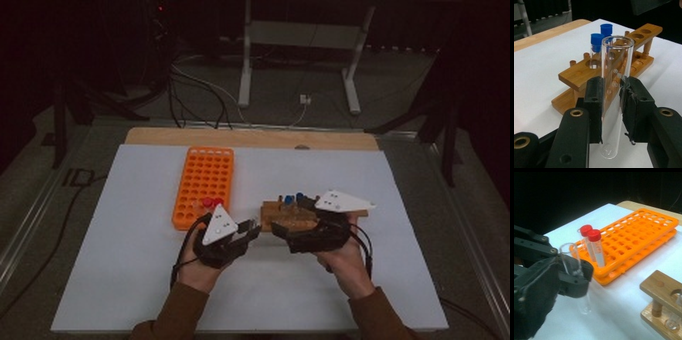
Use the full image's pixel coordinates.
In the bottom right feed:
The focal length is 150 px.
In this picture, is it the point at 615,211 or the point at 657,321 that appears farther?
the point at 615,211

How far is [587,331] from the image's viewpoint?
0.242 m

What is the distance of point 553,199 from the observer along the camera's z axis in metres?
1.056

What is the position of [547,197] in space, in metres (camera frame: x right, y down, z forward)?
(-0.327, -0.380, 1.016)

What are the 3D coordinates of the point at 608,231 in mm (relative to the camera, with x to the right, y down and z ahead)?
(25, -58, 366)

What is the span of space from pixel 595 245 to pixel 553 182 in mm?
953

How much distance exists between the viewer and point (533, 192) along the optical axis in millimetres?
940

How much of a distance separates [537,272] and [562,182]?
1.146 m

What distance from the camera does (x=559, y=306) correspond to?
29.2 cm

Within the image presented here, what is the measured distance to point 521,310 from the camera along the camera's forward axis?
0.060 metres

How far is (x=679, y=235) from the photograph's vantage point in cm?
37.4

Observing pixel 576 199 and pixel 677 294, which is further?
pixel 576 199

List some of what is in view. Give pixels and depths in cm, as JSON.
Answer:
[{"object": "held tube", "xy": [568, 257], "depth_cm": 13.9}, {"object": "orange rack", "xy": [638, 238], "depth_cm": 32.1}]

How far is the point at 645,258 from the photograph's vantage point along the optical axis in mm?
337

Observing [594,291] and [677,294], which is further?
[594,291]

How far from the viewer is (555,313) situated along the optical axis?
0.281 meters

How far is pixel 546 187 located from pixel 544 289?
1068 mm

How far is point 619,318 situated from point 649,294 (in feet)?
0.307
